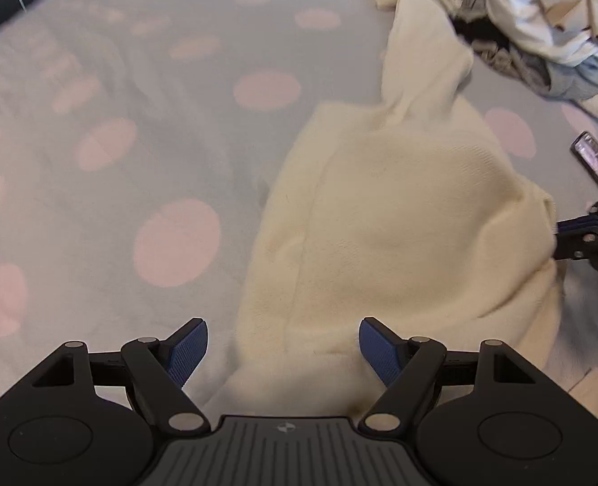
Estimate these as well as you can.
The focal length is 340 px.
nearer of the point at (x=461, y=438) and the point at (x=270, y=8): the point at (x=461, y=438)
the point at (x=29, y=355) camera range: 0.19 metres
the point at (x=454, y=183) observed depth: 0.17 metres
